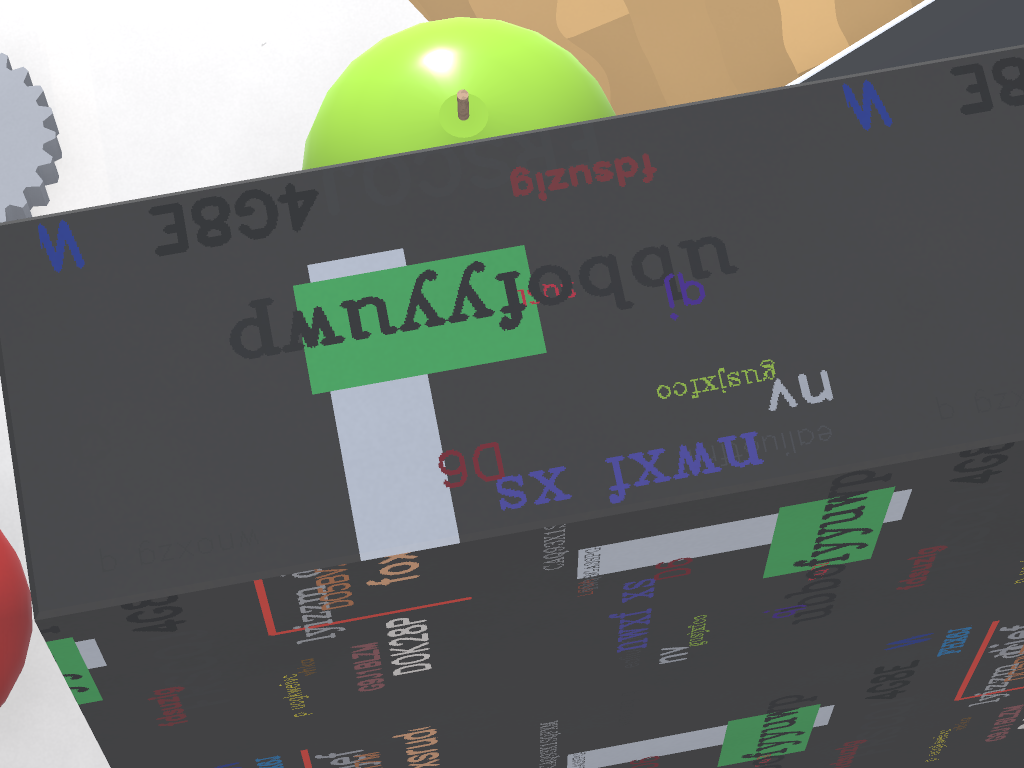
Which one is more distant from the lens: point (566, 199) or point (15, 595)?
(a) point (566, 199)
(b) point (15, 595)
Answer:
b
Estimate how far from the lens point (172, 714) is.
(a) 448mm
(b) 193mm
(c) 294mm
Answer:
a
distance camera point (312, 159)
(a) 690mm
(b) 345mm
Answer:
a
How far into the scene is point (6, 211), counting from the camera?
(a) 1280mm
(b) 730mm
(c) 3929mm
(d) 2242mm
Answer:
b
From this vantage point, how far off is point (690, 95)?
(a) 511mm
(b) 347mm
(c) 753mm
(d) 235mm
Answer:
c
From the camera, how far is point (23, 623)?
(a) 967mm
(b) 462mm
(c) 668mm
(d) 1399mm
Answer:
c
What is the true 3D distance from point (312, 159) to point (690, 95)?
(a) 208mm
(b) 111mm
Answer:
b
